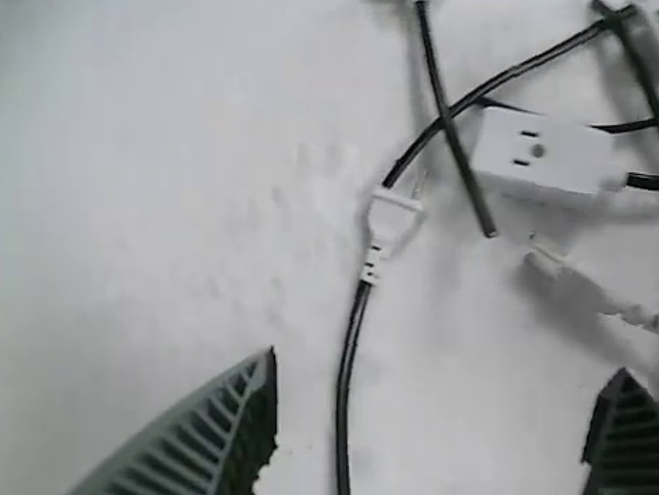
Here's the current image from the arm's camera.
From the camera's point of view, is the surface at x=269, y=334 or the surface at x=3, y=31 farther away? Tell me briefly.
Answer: The surface at x=3, y=31 is the more distant one.
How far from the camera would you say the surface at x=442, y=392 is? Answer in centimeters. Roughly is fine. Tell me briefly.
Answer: About 24 centimetres from the camera.
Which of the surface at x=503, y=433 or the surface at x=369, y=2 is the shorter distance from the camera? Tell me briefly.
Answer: Pretty sure it's the surface at x=503, y=433.
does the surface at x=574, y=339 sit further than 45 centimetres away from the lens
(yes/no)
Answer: no
